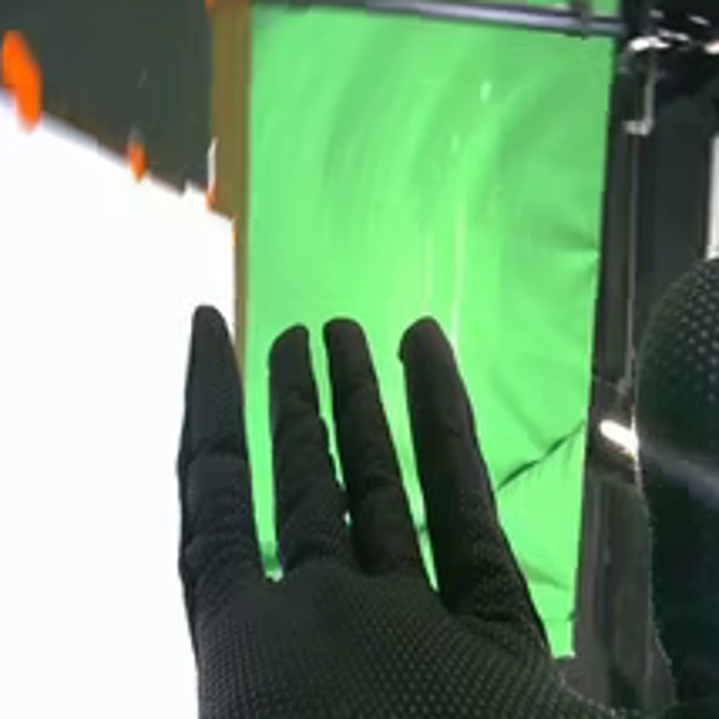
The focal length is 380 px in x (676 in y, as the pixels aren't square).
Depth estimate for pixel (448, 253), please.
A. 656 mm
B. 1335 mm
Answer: B
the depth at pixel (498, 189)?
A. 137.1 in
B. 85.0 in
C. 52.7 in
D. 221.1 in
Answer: C
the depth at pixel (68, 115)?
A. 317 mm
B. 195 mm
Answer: B
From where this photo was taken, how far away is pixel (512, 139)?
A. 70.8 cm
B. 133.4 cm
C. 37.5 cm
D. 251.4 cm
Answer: B
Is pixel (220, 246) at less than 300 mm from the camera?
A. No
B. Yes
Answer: A
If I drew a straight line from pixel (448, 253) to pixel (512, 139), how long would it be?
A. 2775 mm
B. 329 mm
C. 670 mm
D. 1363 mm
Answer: B
